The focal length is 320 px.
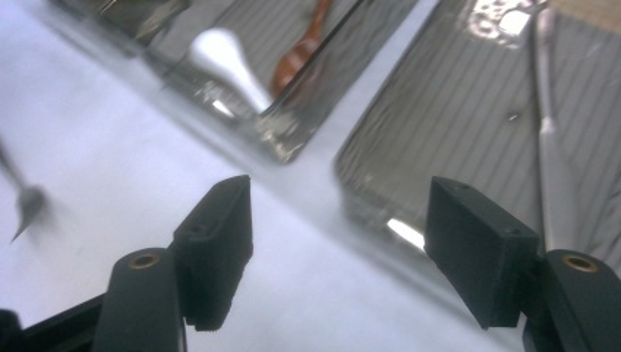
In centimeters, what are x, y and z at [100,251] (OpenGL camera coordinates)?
(-15.9, -5.7, -24.1)

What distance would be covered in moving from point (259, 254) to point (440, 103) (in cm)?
17.7

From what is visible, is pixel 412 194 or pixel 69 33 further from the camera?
pixel 69 33

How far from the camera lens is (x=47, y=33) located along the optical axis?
12.69 inches

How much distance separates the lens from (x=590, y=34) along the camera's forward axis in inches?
9.83

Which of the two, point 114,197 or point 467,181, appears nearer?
point 467,181

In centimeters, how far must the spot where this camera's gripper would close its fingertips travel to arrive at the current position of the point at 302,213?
12.0

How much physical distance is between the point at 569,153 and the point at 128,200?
1.082 feet

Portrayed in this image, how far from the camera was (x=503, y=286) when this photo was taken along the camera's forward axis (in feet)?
0.228

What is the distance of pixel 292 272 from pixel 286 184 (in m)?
0.064

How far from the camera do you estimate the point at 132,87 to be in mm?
287

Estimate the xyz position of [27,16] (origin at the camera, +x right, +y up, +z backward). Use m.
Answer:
(-0.297, 0.168, -0.333)

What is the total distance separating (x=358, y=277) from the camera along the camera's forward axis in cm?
21.2

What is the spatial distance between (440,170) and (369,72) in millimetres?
98

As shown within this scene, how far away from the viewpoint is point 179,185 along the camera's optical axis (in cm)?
25.0

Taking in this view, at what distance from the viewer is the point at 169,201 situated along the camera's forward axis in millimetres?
247

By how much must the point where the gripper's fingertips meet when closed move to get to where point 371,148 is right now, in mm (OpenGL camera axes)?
(34, 28, -109)

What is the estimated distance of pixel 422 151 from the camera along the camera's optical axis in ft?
0.766

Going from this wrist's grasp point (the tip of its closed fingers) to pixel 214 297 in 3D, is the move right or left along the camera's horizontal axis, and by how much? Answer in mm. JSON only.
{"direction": "left", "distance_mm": 30}

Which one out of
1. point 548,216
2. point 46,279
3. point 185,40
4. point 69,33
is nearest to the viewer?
point 548,216

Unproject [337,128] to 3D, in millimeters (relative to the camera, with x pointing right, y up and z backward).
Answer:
(22, 38, -248)

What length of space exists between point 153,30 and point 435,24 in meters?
0.255

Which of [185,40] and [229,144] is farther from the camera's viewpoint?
[185,40]

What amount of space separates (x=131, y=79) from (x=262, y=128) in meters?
0.179

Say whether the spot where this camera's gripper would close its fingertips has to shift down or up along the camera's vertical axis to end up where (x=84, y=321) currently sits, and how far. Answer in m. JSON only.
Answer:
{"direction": "down", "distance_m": 0.019}

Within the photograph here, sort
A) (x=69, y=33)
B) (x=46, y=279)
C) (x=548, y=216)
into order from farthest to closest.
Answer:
(x=69, y=33), (x=46, y=279), (x=548, y=216)

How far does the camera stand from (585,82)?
23.7cm
